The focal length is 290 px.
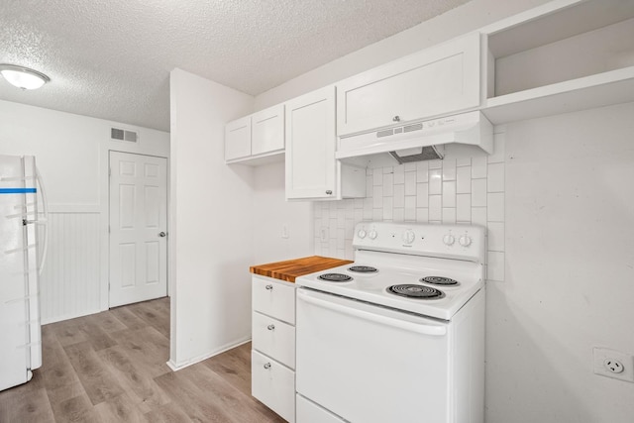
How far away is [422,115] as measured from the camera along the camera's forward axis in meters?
1.49

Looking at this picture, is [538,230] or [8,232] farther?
[8,232]

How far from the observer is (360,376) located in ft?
4.27

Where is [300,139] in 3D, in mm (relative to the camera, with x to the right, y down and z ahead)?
(-116, -513, 2057)

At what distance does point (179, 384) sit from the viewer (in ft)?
7.04

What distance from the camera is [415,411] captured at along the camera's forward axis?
1.14m

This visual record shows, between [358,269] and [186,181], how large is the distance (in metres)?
1.63

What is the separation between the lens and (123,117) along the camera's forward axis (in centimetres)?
368

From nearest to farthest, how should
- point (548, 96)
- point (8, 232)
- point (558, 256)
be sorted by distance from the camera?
point (548, 96) → point (558, 256) → point (8, 232)

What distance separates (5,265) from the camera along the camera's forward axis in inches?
82.7

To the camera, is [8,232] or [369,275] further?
[8,232]

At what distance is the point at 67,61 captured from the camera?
233 cm

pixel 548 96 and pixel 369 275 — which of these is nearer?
pixel 548 96

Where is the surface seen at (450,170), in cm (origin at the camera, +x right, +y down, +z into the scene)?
(79, -24, 173)

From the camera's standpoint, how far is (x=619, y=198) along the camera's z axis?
1.28m

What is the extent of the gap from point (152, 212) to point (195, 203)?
2141mm

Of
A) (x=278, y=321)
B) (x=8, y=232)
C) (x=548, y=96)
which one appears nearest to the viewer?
(x=548, y=96)

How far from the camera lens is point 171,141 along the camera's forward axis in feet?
8.02

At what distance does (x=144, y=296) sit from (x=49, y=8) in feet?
11.6

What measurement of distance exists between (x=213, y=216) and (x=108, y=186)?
2136 millimetres

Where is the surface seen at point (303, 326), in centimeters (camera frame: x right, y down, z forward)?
(-7, 62, 155)

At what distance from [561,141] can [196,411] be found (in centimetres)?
259

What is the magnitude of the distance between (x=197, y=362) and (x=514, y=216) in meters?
2.59
